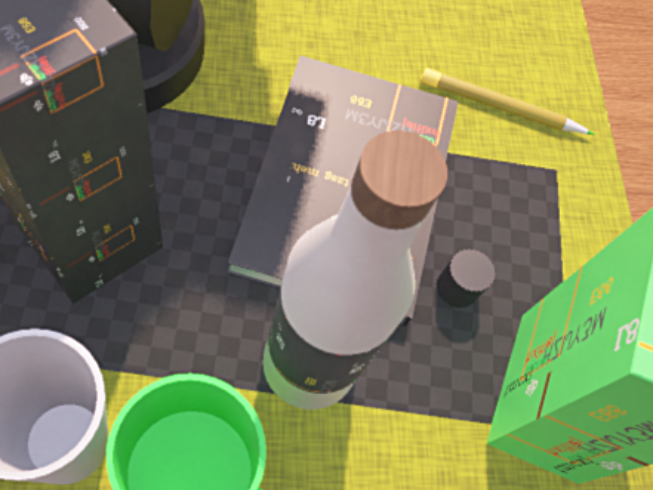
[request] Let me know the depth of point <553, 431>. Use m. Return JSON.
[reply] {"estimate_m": 0.38}
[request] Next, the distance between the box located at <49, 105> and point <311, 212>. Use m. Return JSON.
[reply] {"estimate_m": 0.22}
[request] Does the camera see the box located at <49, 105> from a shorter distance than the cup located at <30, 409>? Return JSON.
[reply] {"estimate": true}
